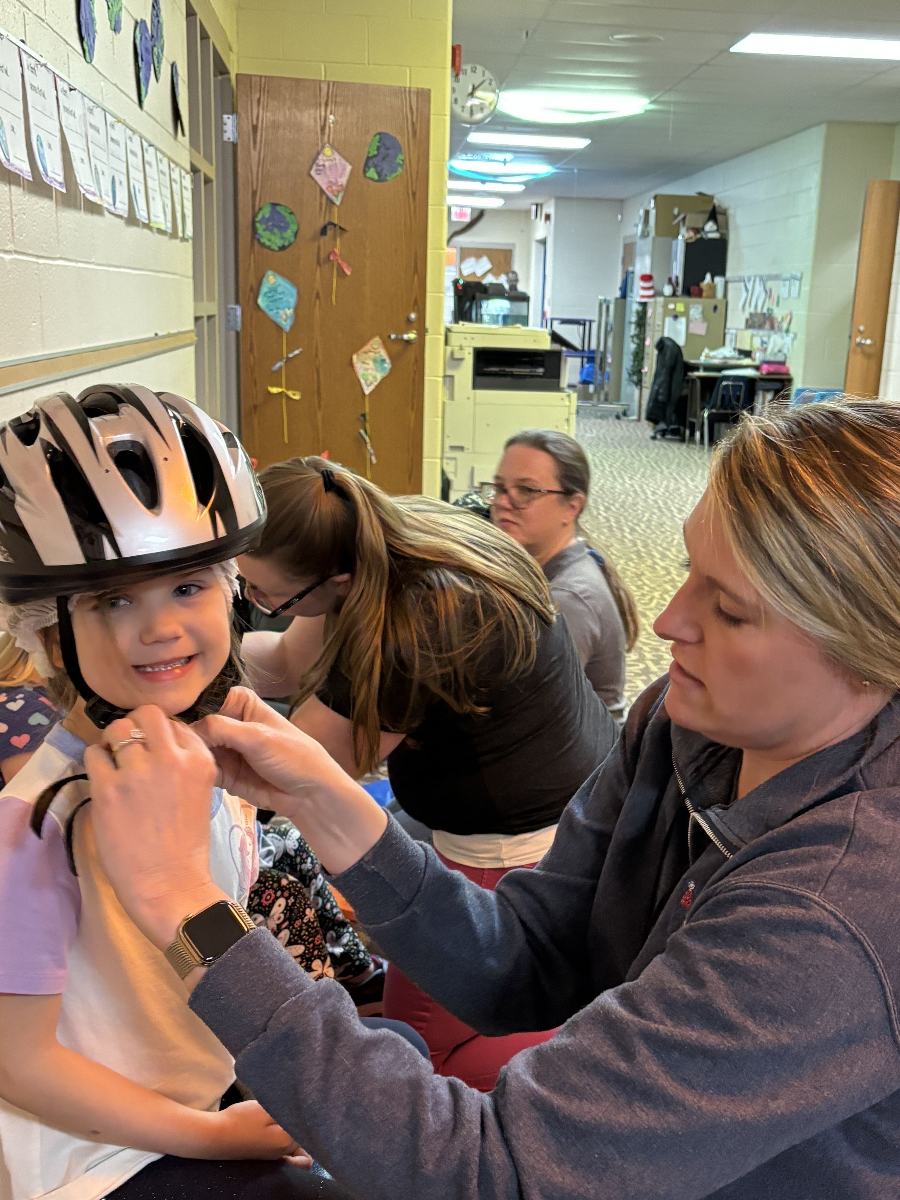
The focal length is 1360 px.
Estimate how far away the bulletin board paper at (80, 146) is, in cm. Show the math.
Endpoints: (67, 81), (87, 198)
True size ≈ 22.9 cm
Size in the image = √((87 − 67)² + (198 − 81)²) = 119 px
Depth = focal length × true size ÷ size in the image = 1360 × 22.9 ÷ 119 = 261.7 cm
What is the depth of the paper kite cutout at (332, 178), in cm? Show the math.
Endpoints: (324, 144), (336, 205)
True size ≈ 29.0 cm
Size in the image = √((336 − 324)² + (205 − 144)²) = 62 px
Depth = focal length × true size ÷ size in the image = 1360 × 29.0 ÷ 62 = 636.1 cm
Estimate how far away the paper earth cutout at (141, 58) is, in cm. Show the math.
Endpoints: (143, 18), (143, 107)
True size ≈ 23.1 cm
Size in the image = 107 − 18 = 89 px
Depth = focal length × true size ÷ size in the image = 1360 × 23.1 ÷ 89 = 353.0 cm
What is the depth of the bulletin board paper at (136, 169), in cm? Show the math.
Endpoints: (132, 129), (141, 222)
True size ≈ 23.5 cm
Size in the image = √((141 − 132)² + (222 − 129)²) = 93 px
Depth = focal length × true size ÷ size in the image = 1360 × 23.5 ÷ 93 = 343.7 cm
